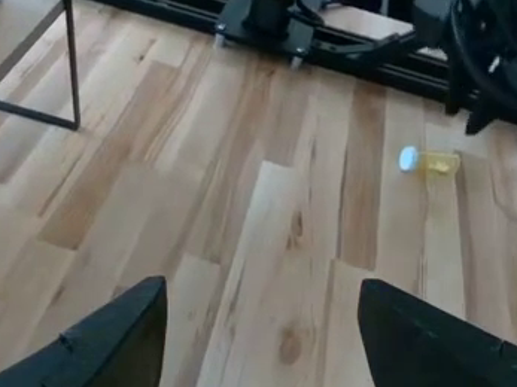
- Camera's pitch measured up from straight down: 42 degrees
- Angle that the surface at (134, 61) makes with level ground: 0 degrees
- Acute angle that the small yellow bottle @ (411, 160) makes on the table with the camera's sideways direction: 7 degrees
